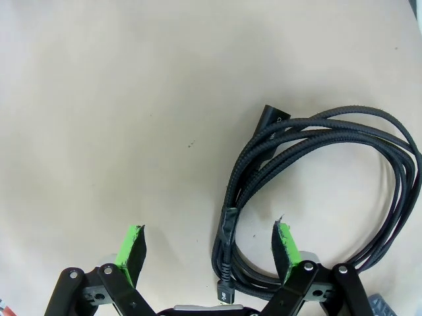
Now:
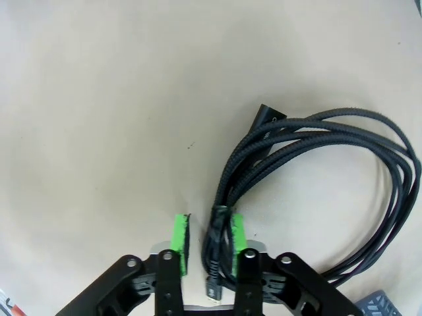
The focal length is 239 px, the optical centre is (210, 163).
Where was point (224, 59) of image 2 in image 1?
[228, 60]
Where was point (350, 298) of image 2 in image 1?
hidden
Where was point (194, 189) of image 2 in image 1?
[200, 192]
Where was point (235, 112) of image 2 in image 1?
[240, 113]
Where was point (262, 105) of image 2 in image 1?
[267, 106]
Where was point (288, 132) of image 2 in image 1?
[295, 131]
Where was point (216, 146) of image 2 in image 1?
[222, 147]
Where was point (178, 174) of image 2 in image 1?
[184, 176]
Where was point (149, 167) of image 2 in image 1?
[154, 170]
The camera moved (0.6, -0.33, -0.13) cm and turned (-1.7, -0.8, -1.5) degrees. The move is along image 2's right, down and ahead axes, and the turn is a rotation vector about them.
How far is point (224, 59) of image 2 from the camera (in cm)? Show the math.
Match in image 1: (228, 60)
Lens distortion: too large to triangulate
Depth ≈ 13.5 cm
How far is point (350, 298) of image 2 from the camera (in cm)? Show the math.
Match in image 1: hidden, so can't triangulate
Depth ≈ 21.2 cm
